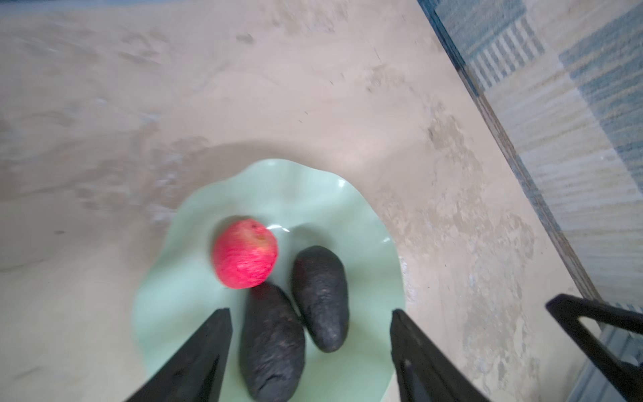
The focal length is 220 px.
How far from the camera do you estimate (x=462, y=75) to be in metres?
0.49

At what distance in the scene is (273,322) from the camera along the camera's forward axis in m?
0.19

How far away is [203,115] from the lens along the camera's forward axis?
26.6 centimetres

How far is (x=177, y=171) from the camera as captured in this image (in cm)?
24.4

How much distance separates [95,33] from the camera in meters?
0.25

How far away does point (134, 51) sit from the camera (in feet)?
0.85

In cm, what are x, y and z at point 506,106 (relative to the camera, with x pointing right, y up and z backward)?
(38.9, 16.1, -44.3)

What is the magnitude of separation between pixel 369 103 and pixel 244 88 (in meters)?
0.19

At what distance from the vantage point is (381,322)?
223 millimetres

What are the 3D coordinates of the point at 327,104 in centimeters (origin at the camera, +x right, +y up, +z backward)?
(2.6, 12.2, -32.4)

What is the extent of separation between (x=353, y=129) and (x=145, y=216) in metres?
0.27

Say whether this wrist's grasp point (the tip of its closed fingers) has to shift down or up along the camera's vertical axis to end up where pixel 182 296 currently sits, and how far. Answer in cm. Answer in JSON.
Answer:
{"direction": "down", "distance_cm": 2.7}

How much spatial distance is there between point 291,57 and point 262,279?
0.28m

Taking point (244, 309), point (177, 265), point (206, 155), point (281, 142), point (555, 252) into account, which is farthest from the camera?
point (555, 252)

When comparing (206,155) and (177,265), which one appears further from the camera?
(206,155)

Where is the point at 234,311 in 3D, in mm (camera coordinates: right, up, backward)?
(-75, -109, -225)

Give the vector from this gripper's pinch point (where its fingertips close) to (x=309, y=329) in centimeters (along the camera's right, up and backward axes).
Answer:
(0.1, -6.4, -11.1)

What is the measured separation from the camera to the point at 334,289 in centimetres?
20.8

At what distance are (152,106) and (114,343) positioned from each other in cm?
22.2

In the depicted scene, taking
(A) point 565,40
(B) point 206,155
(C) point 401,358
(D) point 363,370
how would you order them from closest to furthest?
(C) point 401,358
(D) point 363,370
(B) point 206,155
(A) point 565,40

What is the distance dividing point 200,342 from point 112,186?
22.4cm

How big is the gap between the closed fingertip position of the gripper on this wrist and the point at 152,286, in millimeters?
133

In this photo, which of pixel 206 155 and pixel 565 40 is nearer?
pixel 206 155

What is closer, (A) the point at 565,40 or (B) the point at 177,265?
(B) the point at 177,265

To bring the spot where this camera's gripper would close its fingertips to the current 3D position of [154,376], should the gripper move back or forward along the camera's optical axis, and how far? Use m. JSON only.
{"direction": "back", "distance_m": 0.032}

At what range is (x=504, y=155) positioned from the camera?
419 mm

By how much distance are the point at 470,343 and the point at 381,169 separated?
9.80 inches
